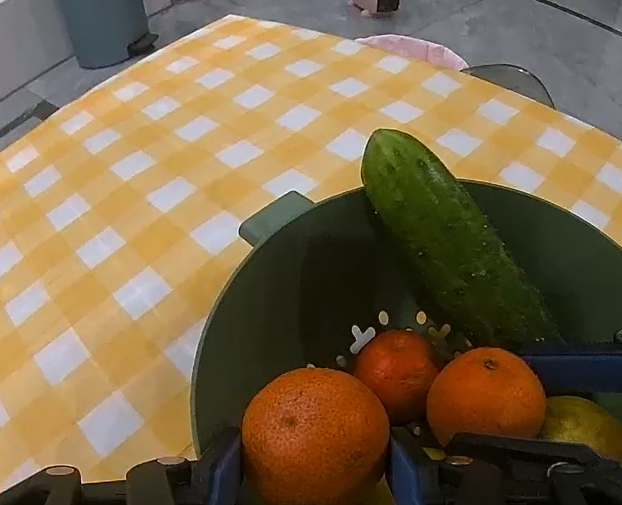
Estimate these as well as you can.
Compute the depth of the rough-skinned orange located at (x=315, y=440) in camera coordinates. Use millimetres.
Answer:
131 millimeters
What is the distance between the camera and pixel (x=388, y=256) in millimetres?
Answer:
245 millimeters
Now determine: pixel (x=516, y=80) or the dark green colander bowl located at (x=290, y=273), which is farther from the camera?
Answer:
pixel (x=516, y=80)
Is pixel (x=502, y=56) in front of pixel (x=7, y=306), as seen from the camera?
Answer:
no
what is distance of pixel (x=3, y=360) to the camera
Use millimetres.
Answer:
267 millimeters
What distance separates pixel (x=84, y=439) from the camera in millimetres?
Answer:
234 millimeters
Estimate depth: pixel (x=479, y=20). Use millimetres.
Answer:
1516 millimeters
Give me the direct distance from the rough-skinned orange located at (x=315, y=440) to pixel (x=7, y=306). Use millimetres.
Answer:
262 millimeters
